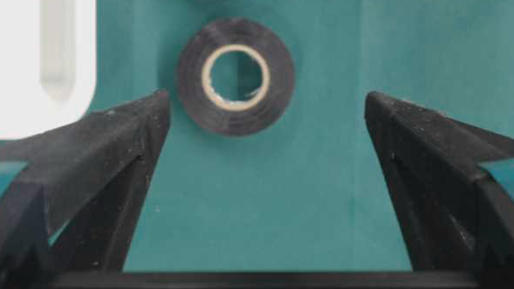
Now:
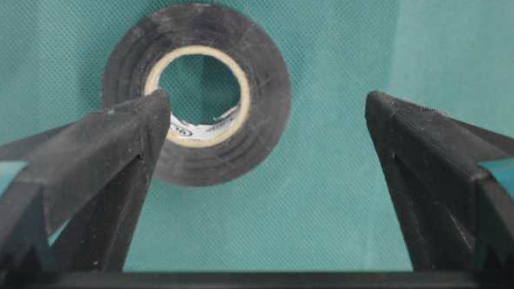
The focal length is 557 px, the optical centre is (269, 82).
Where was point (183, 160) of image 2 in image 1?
[228, 119]
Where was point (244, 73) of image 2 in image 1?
[264, 60]
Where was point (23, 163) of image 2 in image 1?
on the gripper
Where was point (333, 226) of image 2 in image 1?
[330, 167]
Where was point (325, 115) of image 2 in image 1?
[318, 90]
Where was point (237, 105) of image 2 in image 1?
[261, 81]
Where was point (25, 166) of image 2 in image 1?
on the gripper
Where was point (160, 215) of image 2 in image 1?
[212, 163]
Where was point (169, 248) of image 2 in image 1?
[219, 187]
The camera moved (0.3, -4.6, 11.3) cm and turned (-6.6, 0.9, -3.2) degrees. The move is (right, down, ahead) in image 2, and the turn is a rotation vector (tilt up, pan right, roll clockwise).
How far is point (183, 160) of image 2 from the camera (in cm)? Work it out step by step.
In image 1: (228, 119)
Lens distortion: small
Without the rotation = (228, 119) rotated by (6.6, -0.9, 3.2) degrees = (219, 52)
Parallax in y = 52 - 160 = -108 px
Pixels from centre = 52 - 82 = -30 px
Depth = (focal length * move down - pixels from centre * move ahead) / parallax = (557 * (-4.6) - (-30) * 11.3) / (-108) = (-2562.2 - (-339)) / (-108) = -2223.2 / (-108) = 20.6 cm
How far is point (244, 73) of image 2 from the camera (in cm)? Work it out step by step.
In image 1: (264, 60)
Lens distortion: small
Without the rotation = (264, 60) rotated by (6.6, -0.9, 3.2) degrees = (258, -5)
Parallax in y = -5 - 73 = -78 px
Pixels from centre = -5 - 82 = -87 px
Depth = (focal length * move down - pixels from centre * move ahead) / parallax = (557 * (-4.6) - (-87) * 11.3) / (-78) = (-2562.2 - (-983.1)) / (-78) = -1579.1 / (-78) = 20.2 cm
